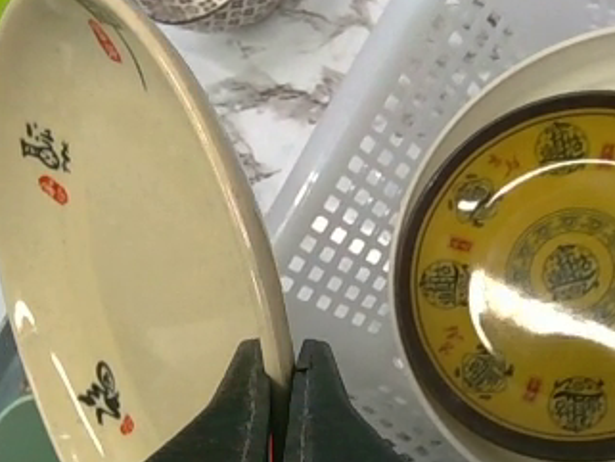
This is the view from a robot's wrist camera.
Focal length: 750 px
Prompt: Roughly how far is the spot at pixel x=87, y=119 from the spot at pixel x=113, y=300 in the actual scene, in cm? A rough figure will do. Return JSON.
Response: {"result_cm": 5}

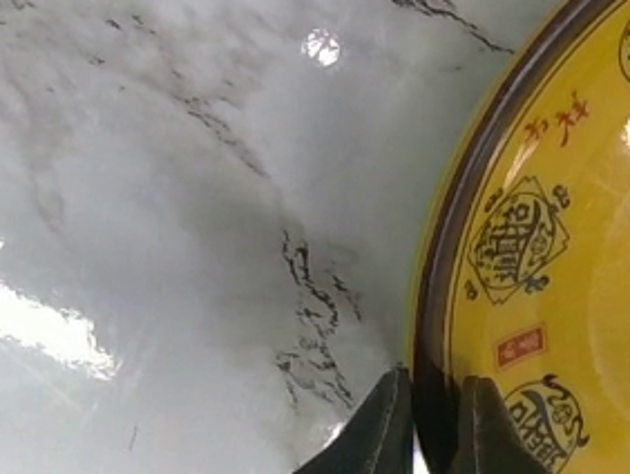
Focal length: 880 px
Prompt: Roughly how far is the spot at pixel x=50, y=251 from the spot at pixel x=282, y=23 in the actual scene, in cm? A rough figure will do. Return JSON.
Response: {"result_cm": 6}

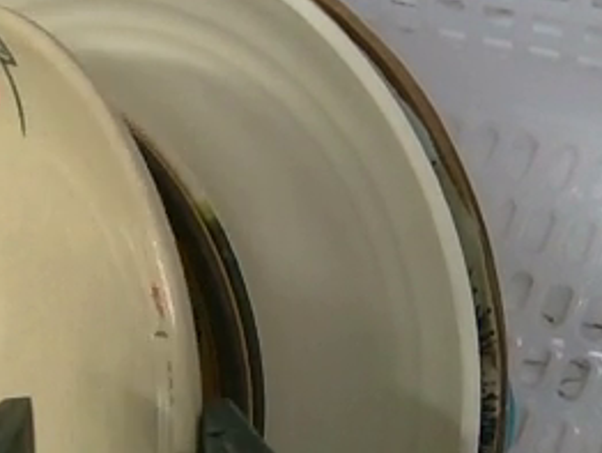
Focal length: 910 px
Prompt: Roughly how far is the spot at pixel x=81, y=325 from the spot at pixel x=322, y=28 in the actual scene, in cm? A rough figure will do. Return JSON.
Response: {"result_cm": 7}

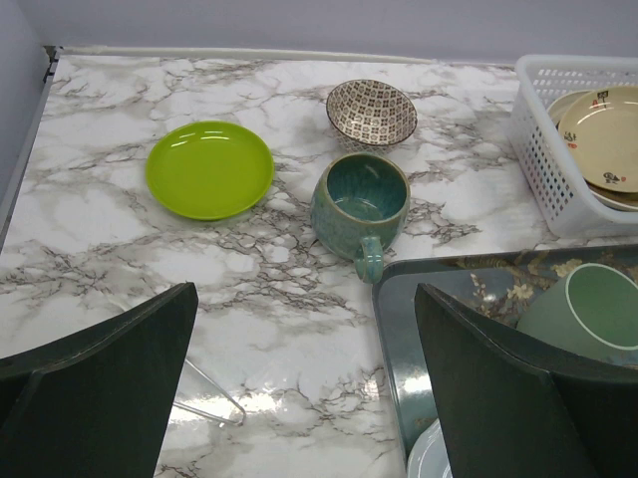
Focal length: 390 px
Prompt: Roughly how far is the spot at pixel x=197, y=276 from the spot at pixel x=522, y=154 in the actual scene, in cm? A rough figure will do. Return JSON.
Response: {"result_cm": 46}

